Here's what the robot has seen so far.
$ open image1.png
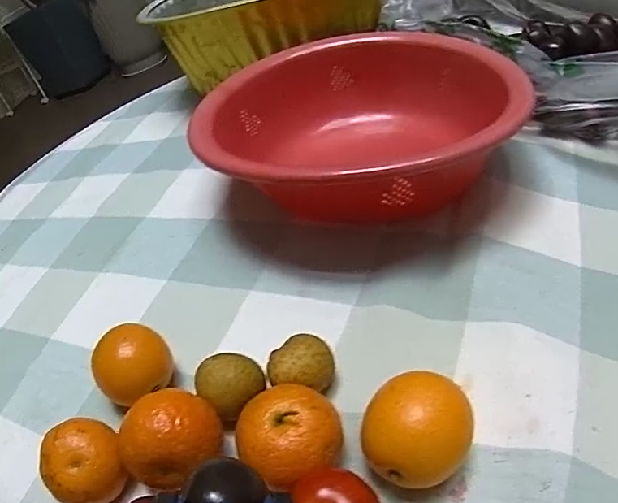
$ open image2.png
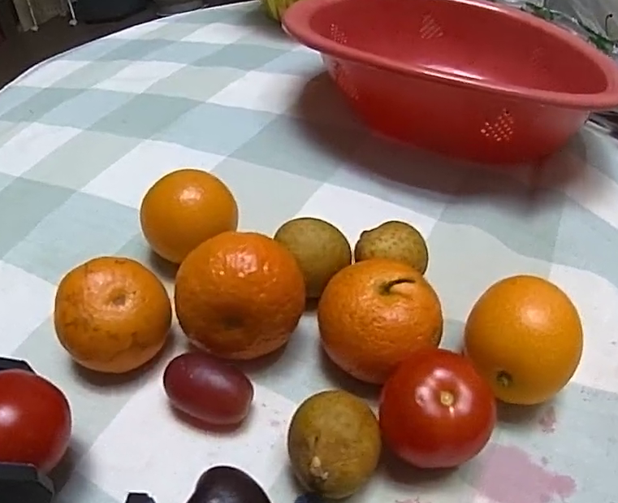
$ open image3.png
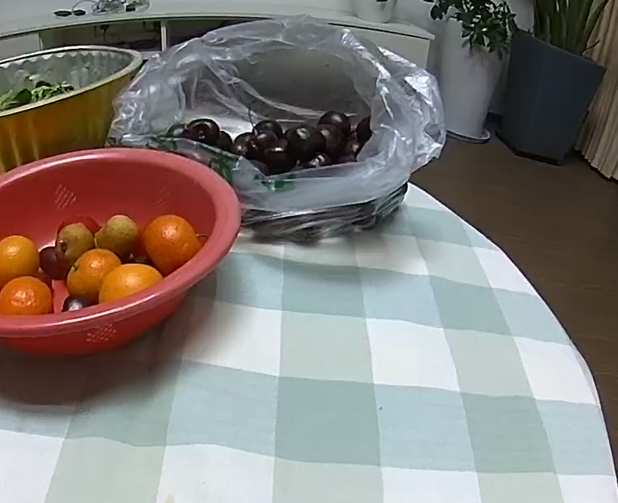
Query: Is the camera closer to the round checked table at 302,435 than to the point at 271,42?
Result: yes
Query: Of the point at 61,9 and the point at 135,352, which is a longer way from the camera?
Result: Farther: the point at 61,9
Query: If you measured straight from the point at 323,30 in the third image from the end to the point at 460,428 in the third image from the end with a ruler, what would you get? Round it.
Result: Estimated: 32 centimeters.
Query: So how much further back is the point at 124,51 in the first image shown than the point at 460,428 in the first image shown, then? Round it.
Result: By about 198 centimeters.
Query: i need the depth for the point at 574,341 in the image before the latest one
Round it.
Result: Its depth is about 13 centimeters.
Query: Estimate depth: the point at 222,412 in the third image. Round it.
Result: Roughly 23 centimeters.
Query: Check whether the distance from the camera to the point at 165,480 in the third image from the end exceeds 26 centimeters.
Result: no
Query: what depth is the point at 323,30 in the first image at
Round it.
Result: I'd say 36 centimeters.
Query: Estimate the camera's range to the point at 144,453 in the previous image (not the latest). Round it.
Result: Maybe 13 centimeters.
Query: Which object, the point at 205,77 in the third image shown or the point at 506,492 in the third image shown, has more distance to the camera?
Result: It's the point at 205,77 in the third image shown.
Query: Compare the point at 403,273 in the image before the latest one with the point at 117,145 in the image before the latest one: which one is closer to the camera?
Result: Closer: the point at 403,273 in the image before the latest one
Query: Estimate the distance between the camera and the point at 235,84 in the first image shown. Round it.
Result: Close to 32 centimeters.
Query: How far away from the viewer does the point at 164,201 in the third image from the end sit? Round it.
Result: About 33 centimeters.
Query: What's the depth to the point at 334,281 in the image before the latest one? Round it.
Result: 15 centimeters or so.
